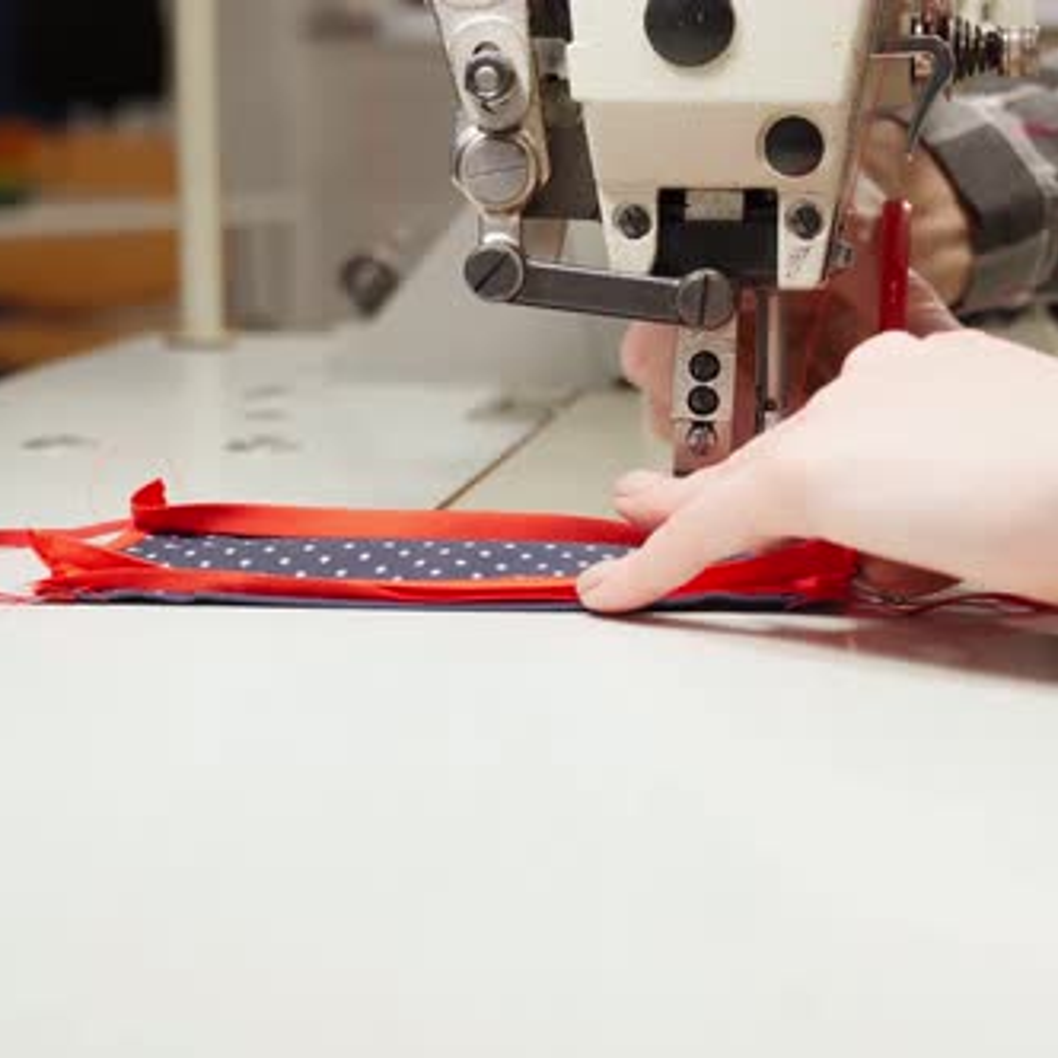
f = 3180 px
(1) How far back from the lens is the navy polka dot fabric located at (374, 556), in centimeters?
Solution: ~94.0 cm.
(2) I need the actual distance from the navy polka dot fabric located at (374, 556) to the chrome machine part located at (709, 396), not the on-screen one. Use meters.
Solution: ~0.111 m.
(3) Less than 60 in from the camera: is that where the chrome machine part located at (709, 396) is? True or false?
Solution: True.
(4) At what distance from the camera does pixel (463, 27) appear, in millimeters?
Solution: ~939 mm.
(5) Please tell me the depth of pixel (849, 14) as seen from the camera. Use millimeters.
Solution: ~896 mm.
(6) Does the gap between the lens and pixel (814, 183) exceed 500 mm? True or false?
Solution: True.
